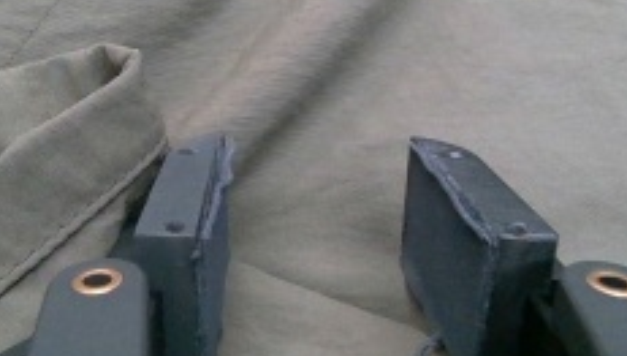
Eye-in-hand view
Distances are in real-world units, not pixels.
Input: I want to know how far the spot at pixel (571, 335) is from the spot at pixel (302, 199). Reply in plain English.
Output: Around 10.4 cm, point to point.
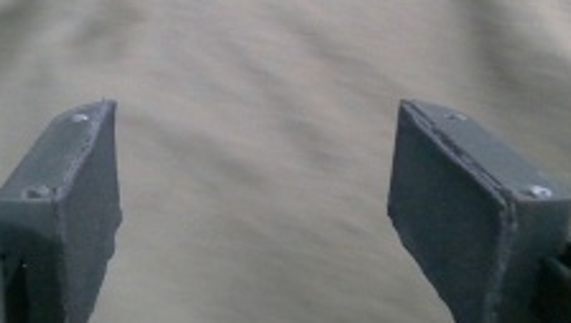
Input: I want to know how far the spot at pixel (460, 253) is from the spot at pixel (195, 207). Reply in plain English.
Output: Around 10.1 cm, point to point.
